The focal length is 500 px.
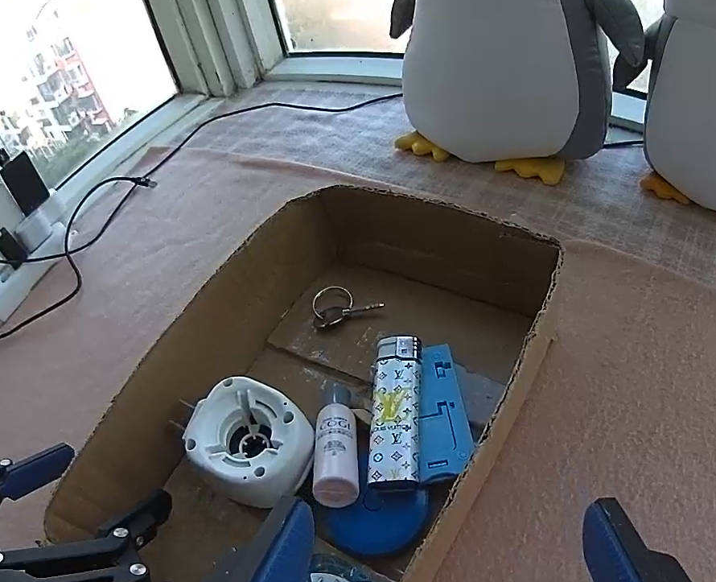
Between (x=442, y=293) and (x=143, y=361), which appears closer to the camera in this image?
(x=143, y=361)

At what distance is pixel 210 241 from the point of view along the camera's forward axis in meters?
0.413

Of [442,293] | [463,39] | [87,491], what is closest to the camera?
[87,491]

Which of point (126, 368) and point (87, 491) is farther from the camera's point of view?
point (126, 368)

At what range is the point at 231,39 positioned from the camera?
0.600 meters

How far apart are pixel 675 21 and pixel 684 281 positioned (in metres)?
0.185

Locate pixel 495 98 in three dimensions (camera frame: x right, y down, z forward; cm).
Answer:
(9.7, -15.0, 35.0)

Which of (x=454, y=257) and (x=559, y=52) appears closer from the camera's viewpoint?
(x=454, y=257)

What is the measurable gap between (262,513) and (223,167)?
0.373 m

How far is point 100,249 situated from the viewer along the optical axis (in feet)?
1.538

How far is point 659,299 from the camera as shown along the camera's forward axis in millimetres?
266

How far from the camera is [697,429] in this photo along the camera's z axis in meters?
0.205

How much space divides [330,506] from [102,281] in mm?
338

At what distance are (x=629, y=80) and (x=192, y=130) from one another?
0.508 m

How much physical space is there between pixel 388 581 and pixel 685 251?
284 mm

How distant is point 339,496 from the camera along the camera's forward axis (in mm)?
199

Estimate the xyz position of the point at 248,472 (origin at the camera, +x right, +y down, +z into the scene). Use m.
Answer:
(-0.049, 0.076, 0.202)

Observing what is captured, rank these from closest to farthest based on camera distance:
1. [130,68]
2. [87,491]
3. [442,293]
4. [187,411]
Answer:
[87,491]
[187,411]
[442,293]
[130,68]

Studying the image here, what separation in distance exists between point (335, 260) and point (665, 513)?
0.843 feet

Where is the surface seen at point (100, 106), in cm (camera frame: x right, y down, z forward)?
(-35.1, -25.7, 57.5)

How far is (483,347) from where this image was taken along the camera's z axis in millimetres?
265

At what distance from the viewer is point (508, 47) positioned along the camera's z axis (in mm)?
321

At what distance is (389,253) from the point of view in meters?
0.317
